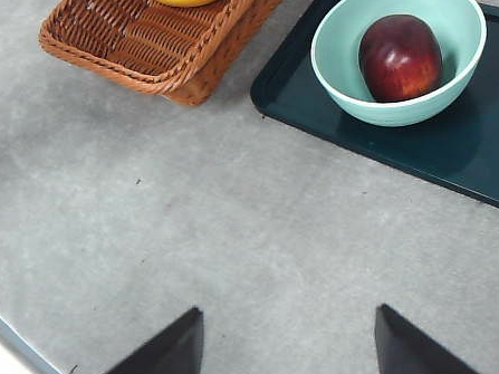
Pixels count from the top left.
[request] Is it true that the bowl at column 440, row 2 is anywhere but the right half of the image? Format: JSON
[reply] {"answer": "no"}
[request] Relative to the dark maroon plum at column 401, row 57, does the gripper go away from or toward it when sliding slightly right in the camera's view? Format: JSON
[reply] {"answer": "toward"}
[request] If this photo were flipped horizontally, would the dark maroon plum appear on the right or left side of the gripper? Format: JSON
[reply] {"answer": "left"}
